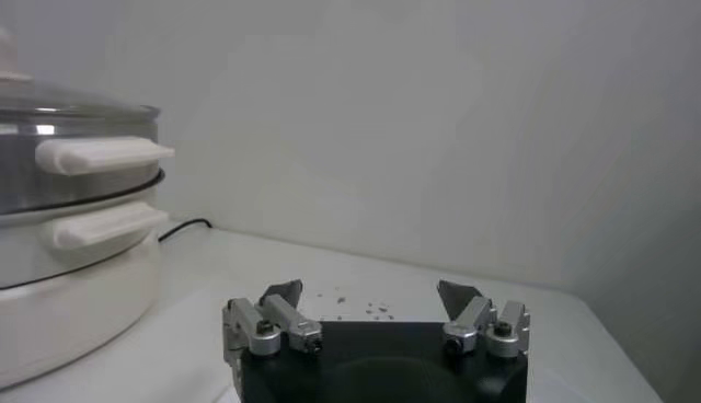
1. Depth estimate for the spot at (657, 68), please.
0.444 metres
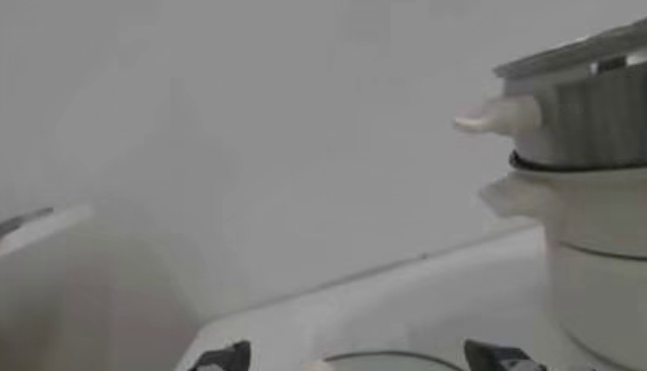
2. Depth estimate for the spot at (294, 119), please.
0.710 metres
